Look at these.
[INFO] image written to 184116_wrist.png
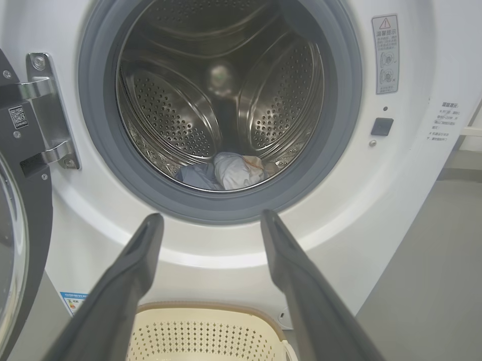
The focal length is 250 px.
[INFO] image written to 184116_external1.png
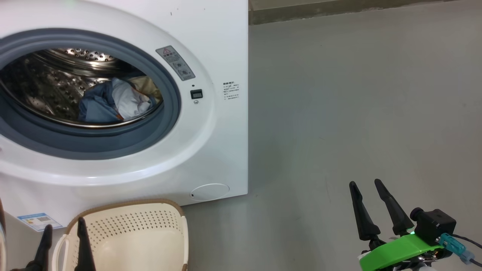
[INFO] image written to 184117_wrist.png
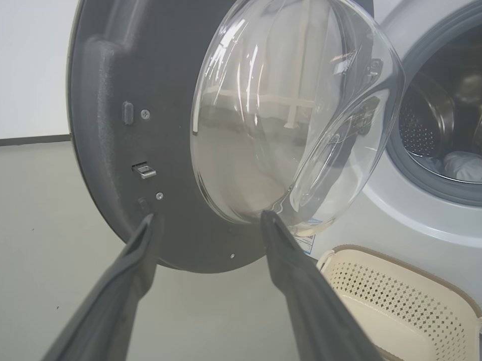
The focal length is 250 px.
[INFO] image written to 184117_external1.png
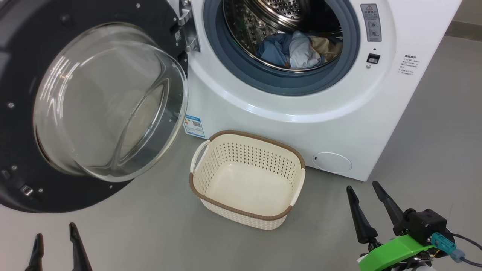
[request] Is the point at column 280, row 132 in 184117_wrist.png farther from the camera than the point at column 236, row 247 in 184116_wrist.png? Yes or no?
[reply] No
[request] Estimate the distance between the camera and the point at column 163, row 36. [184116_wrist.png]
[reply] Approximately 47.3 cm
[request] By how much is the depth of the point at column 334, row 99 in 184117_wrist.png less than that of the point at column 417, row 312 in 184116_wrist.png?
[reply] 33.3 cm
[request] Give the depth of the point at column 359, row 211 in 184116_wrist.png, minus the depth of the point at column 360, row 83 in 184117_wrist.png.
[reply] 9.0 cm
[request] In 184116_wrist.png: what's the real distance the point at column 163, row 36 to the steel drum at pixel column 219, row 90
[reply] Approximately 16.3 cm
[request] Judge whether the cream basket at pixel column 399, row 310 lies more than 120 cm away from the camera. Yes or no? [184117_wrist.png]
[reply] No
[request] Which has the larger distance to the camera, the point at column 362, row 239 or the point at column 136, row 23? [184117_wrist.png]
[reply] The point at column 362, row 239
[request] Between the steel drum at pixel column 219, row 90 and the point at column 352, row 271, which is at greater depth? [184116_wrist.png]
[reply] The steel drum at pixel column 219, row 90
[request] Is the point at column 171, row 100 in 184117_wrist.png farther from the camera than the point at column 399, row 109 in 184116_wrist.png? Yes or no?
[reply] No
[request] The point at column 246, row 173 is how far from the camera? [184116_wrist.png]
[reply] Approximately 45.0 cm
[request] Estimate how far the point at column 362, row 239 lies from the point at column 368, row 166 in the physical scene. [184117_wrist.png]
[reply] Approximately 29.9 cm
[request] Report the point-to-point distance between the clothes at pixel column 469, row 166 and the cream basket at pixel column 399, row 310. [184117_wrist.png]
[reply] Approximately 34.1 cm
